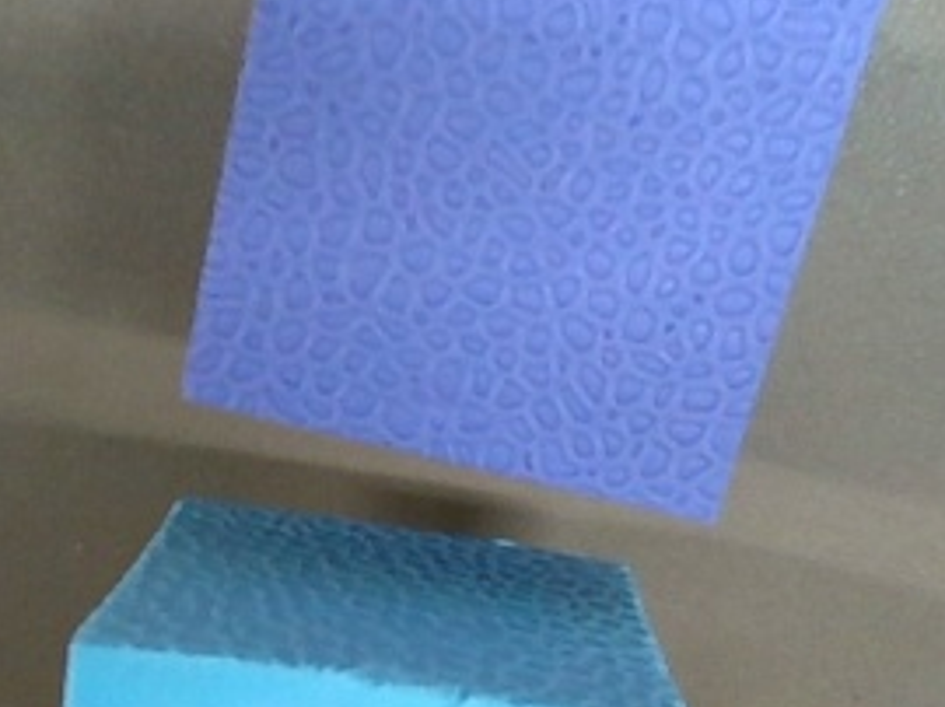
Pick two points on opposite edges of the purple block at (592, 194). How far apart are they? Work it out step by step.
True size ~ 5.9 cm
Edge pixels: (236, 106), (803, 247)
Size in the image = sqrt((803 - 236)**2 + (247 - 106)**2) = 584 px
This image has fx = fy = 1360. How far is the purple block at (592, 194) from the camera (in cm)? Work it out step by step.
Distance = focal length * true size / size in the image = 1360 * 5.9 / 584 = 13.7 cm
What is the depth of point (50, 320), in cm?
20.4
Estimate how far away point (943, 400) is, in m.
0.202
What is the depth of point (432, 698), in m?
0.120
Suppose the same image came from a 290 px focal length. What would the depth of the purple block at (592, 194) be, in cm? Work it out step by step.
Distance = focal length * true size / size in the image = 290 * 5.9 / 584 = 2.9 cm
